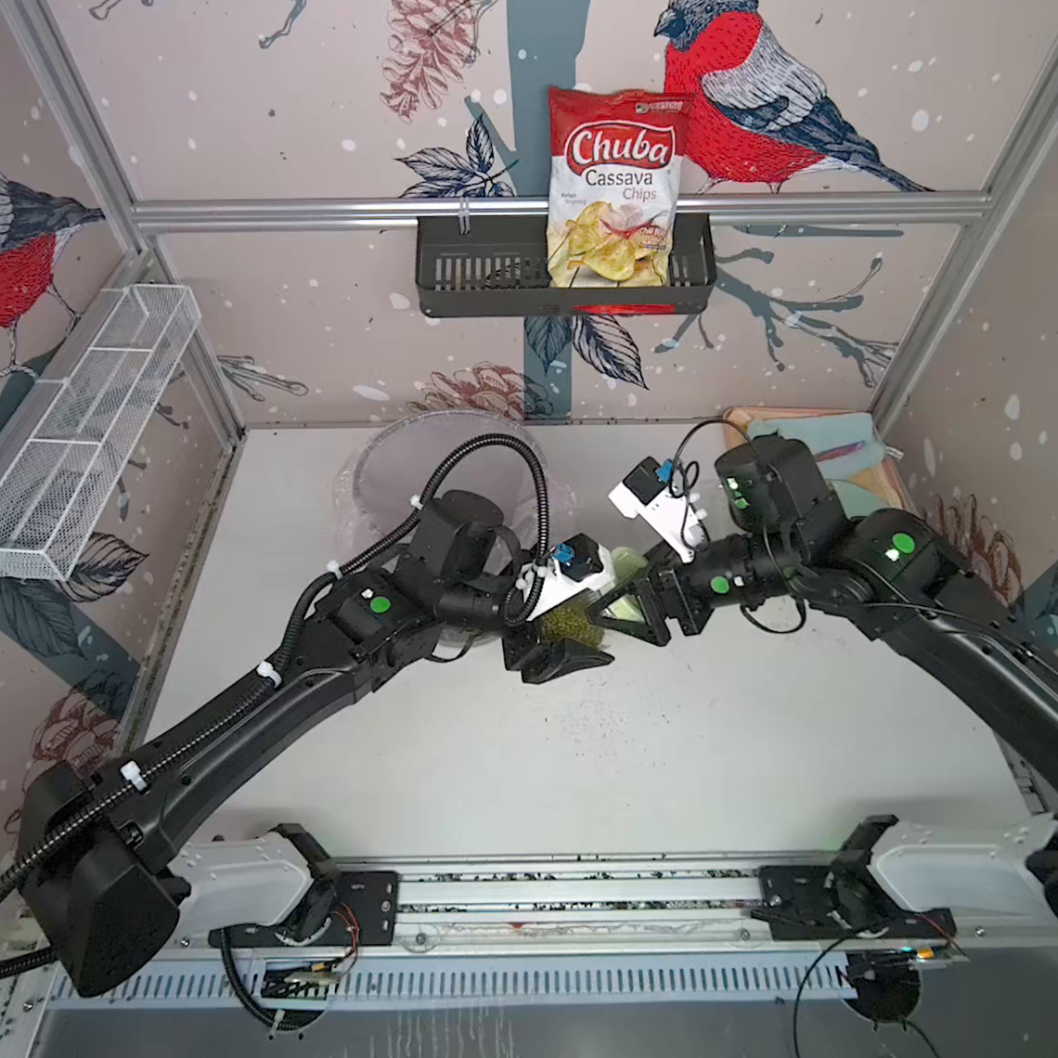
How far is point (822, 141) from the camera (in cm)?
92.1
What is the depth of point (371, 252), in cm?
103.5
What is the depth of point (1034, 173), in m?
0.907
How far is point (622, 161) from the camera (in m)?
0.861
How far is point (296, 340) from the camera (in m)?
1.147
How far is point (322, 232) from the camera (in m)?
1.022
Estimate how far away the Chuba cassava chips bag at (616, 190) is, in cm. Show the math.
True span ≈ 24.7 cm
Edge pixels: (613, 289), (619, 90)
Span in pixels = √((619 - 613)² + (289 - 90)²) = 199 px
Focal length ≈ 670 px
Distance = focal length × true span / span in pixels = 670 × 24.7 / 199 = 83.2 cm
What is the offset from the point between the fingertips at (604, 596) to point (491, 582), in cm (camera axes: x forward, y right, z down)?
-3.6, -10.8, -1.9
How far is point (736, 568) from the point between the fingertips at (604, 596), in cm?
14.5
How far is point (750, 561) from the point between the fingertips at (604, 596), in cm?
15.3
